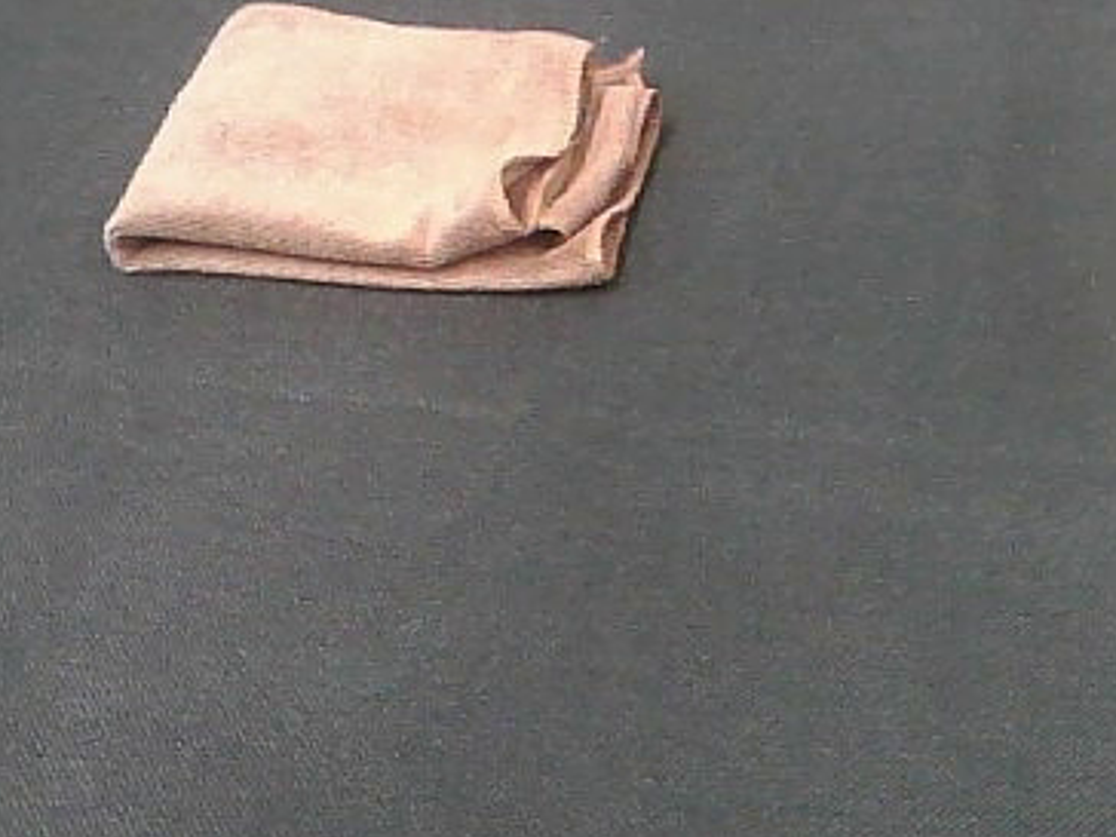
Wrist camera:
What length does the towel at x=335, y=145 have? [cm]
17.6
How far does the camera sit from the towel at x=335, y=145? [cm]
55.2
